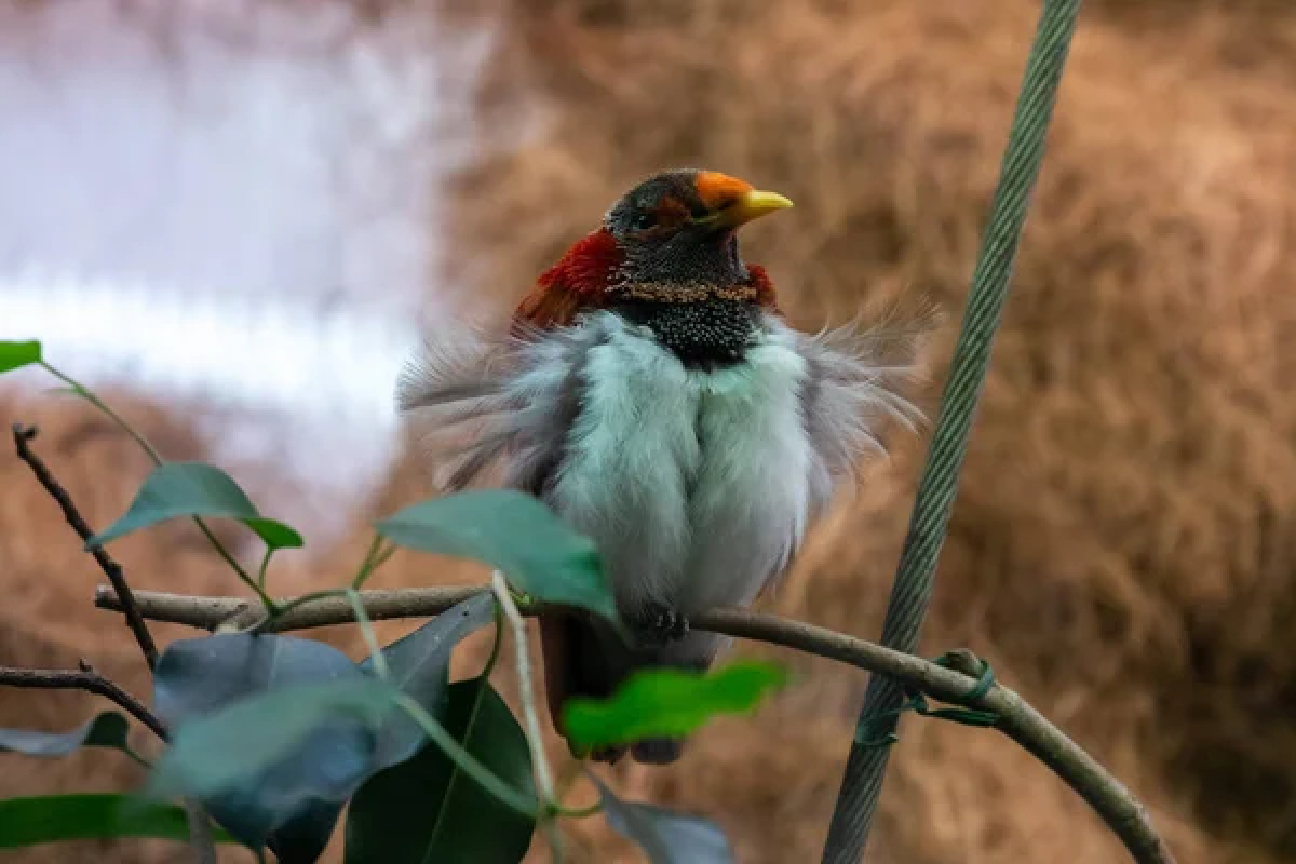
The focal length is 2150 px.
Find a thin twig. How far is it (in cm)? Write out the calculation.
Location: (156, 463)
Edges: (44, 361), (268, 605)
Apparent size = √((268 − 44)² + (605 − 361)²) = 331 px
Real size ≈ 7.3 cm
Distance from the camera = focal length × real size ÷ apparent size = 2150 × 7.3 ÷ 331 = 47.4 cm
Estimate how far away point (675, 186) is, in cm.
68.6
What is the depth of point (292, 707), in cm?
40.3
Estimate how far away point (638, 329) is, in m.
0.65
